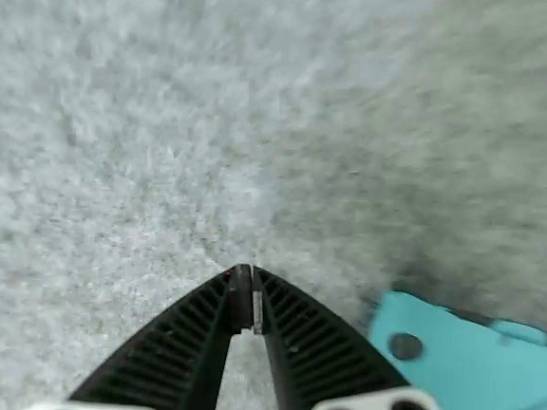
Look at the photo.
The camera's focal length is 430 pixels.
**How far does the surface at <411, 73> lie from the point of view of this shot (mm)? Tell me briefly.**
The surface at <411, 73> appears at a camera distance of 124 mm.

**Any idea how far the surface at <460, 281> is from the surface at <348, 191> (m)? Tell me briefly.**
The straight-line distance between the surface at <460, 281> and the surface at <348, 191> is 0.05 m.

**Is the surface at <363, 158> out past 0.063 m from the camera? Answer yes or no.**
yes

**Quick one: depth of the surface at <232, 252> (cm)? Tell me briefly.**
The surface at <232, 252> appears at a camera distance of 14 cm.

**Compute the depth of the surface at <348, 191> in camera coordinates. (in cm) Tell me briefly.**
From where the picture was taken, the surface at <348, 191> is about 13 cm away.

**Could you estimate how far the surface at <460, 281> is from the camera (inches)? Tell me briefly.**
In this image, the depth of the surface at <460, 281> is roughly 6 in.

